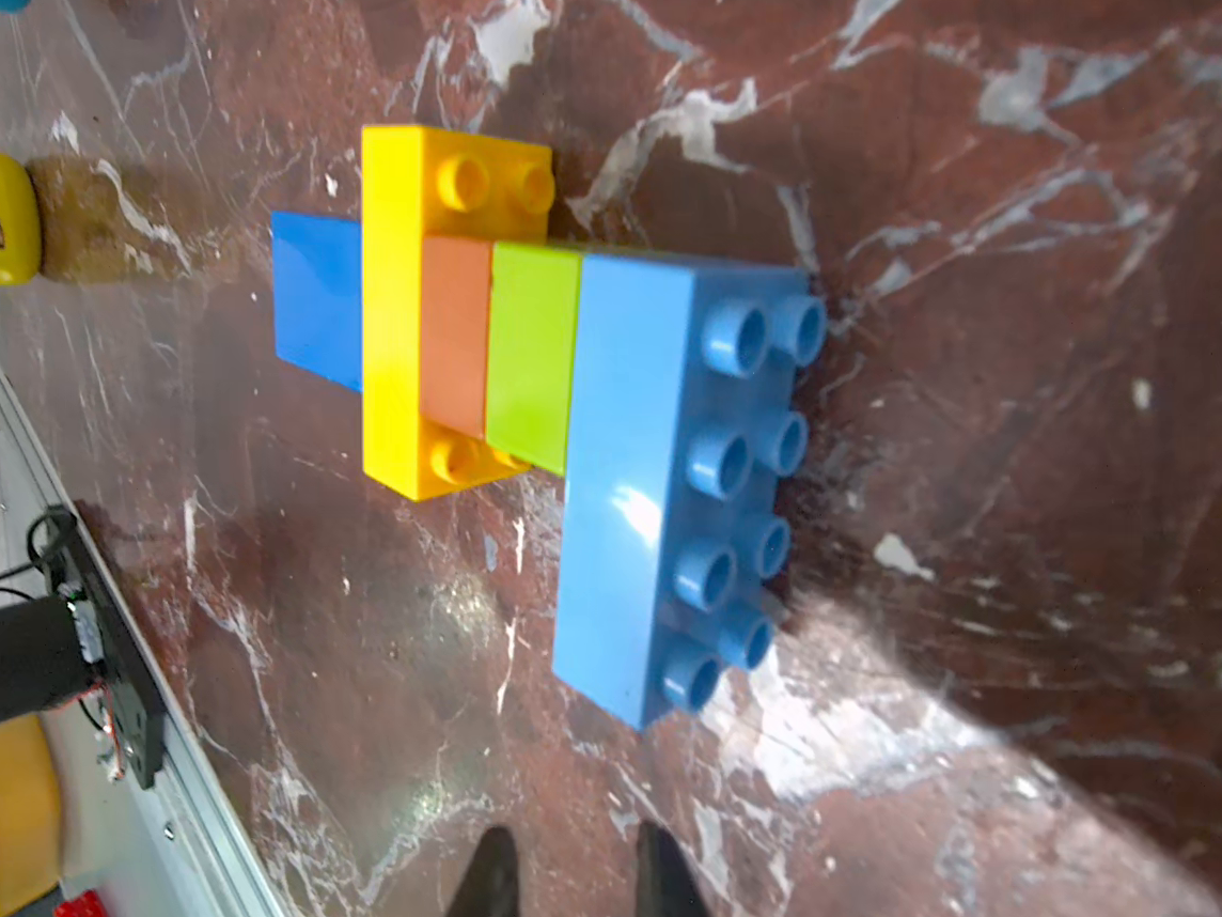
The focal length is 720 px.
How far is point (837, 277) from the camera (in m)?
0.109
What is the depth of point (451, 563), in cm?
19.0
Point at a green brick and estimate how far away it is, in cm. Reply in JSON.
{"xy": [534, 300], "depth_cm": 11.0}
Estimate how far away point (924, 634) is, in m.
0.108
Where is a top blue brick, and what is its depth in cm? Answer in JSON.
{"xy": [698, 337], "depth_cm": 9.3}
